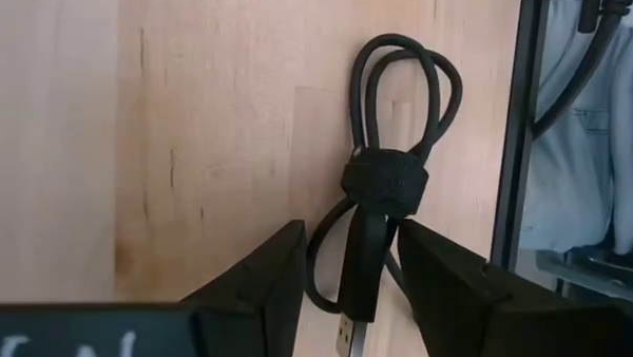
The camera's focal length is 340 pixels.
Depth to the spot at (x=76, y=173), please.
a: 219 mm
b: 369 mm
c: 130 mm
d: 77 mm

d: 77 mm

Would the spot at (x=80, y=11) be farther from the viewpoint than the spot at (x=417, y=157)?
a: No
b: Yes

a: No

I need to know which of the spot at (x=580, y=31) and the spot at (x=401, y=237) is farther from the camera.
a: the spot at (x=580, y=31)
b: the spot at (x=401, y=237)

a: the spot at (x=580, y=31)

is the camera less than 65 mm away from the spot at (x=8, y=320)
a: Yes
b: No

a: Yes

